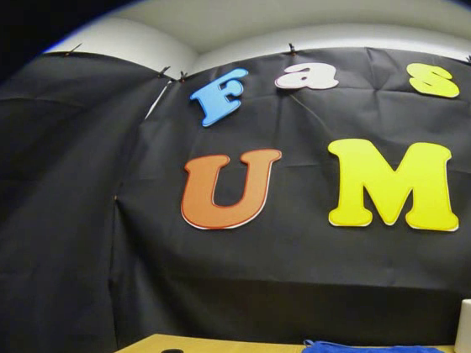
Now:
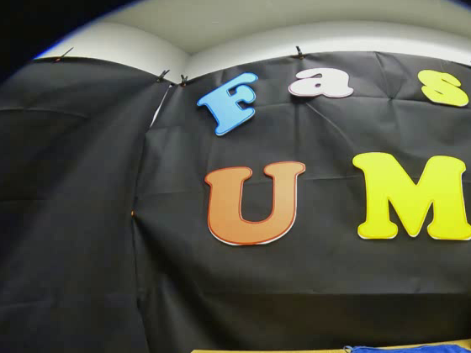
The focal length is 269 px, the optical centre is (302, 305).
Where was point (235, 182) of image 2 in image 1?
[212, 169]
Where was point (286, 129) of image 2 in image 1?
[268, 119]
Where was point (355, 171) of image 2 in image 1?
[330, 158]
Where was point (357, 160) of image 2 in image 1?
[332, 146]
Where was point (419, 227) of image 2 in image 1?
[396, 215]
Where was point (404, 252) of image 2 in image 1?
[379, 242]
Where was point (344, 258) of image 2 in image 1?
[313, 245]
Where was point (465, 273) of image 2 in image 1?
[448, 267]
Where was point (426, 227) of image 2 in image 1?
[404, 215]
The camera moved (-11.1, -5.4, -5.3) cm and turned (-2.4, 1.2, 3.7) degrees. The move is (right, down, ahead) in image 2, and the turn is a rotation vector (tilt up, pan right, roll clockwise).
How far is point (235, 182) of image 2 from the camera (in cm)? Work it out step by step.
Same point in image 1: (212, 169)
Lens distortion: too large to triangulate
Depth ≈ 70.5 cm
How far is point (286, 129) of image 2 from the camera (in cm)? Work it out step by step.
Same point in image 1: (268, 119)
Lens distortion: too large to triangulate
Depth ≈ 67.5 cm
